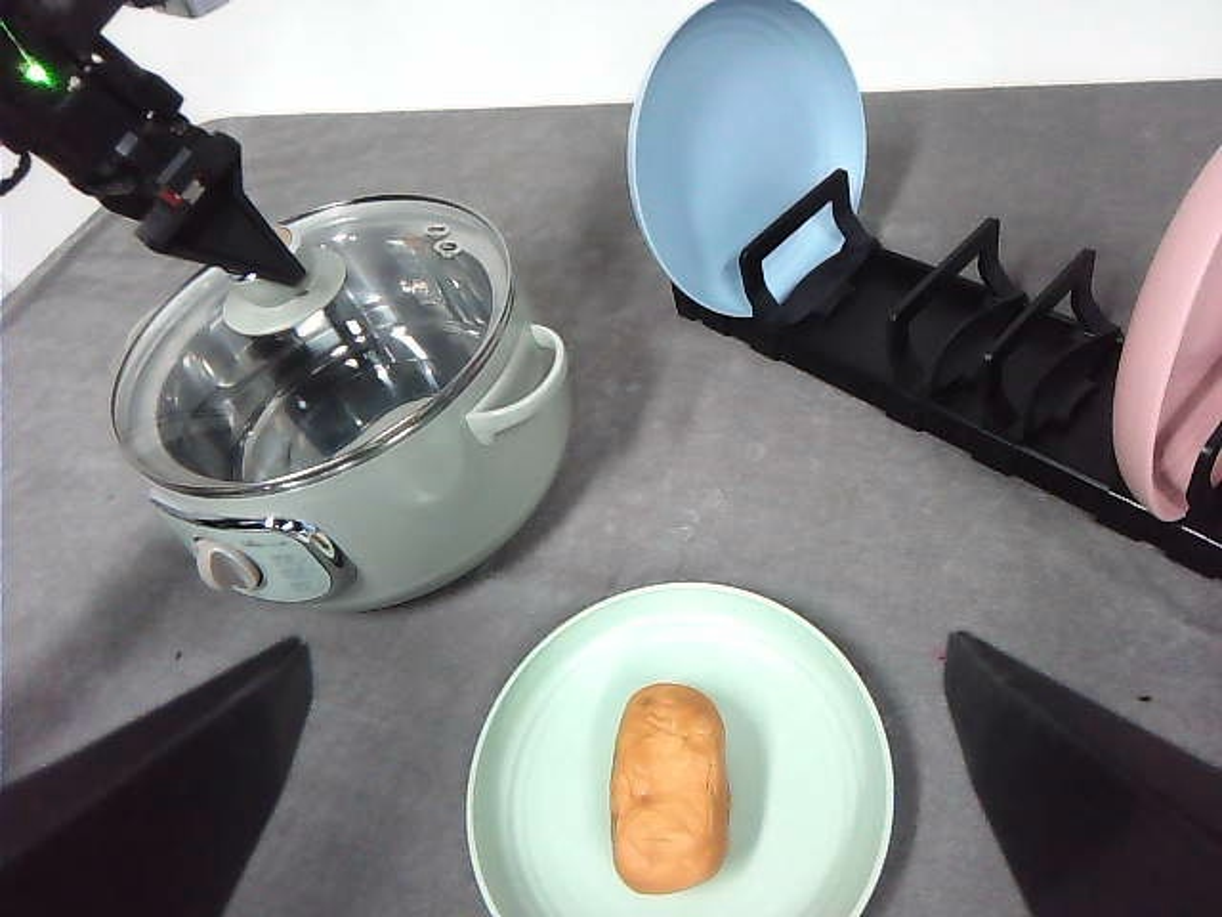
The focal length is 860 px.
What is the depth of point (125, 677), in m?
0.54
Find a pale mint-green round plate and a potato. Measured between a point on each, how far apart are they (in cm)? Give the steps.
Pale mint-green round plate: at (808, 755), depth ≈ 41.5 cm
Potato: at (669, 772), depth ≈ 37.6 cm
Difference across the image ≈ 6.9 cm
Depth difference = 41.5 − 37.6 = 3.9 cm
Distance = √(difference across the image² + depth difference²) = √(6.9² + 3.9²) = 7.9 cm
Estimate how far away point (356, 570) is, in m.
0.47
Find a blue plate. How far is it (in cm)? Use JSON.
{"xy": [749, 113], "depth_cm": 57.8}
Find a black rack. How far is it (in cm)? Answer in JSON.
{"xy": [948, 335], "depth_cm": 54.8}
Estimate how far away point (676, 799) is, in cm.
36.9
